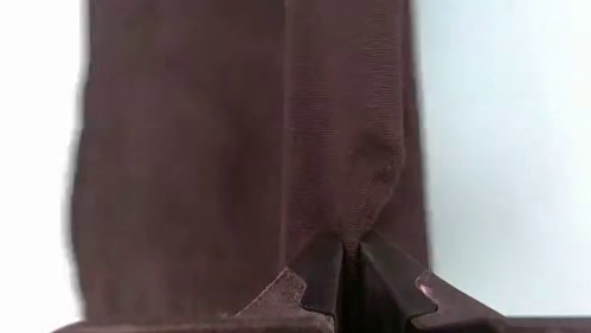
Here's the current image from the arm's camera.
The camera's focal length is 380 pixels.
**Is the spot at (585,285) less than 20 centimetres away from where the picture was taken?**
Yes

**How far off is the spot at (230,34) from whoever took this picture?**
Approximately 14.8 centimetres

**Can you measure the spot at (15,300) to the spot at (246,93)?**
Approximately 12.2 centimetres

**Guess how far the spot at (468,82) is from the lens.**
Approximately 14.8 centimetres

